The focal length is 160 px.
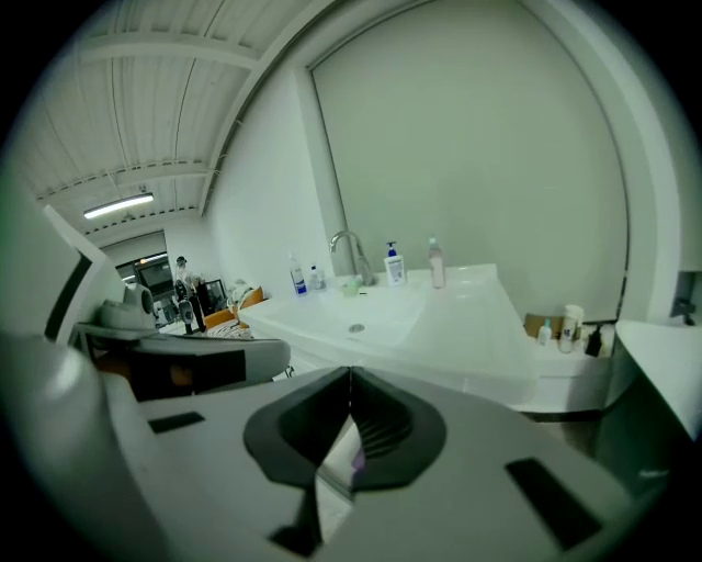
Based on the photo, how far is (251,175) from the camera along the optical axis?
121.3cm

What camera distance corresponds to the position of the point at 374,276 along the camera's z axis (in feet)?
2.397

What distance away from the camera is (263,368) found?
100mm

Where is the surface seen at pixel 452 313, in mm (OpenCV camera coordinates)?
(222, 69, 336)

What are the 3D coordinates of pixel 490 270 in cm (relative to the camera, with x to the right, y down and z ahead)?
(46.0, -4.0, 46.0)

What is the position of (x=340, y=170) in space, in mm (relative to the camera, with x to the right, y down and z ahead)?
(-77, -683, 896)

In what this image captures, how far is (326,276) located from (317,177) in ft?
1.899

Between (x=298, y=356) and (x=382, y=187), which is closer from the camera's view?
(x=298, y=356)

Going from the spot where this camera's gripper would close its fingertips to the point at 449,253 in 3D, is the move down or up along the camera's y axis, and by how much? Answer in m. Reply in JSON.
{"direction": "up", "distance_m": 0.191}

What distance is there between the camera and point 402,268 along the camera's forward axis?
60.4 centimetres

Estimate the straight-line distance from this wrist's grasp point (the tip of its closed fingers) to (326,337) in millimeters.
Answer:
235

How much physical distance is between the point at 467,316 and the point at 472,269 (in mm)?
299

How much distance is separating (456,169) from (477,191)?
0.431 ft

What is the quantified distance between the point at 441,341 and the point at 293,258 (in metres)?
0.785

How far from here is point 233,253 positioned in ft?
6.557

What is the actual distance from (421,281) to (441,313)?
0.264 m

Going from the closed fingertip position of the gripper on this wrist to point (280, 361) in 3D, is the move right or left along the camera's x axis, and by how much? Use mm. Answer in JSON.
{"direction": "left", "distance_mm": 49}

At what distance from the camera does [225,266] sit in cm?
249.4

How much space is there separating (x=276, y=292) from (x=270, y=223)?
0.607m

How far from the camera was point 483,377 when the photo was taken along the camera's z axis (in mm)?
147

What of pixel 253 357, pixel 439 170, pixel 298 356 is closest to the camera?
pixel 253 357

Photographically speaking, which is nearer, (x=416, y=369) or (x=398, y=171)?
(x=416, y=369)

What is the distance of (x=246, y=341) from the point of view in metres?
0.098

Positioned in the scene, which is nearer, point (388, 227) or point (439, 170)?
point (439, 170)

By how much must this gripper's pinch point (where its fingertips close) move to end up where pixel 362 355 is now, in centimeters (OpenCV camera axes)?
(2.2, 6.4, 14.9)

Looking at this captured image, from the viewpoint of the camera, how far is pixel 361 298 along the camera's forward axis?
691 millimetres

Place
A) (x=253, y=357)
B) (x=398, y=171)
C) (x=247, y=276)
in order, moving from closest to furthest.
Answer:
(x=253, y=357)
(x=398, y=171)
(x=247, y=276)
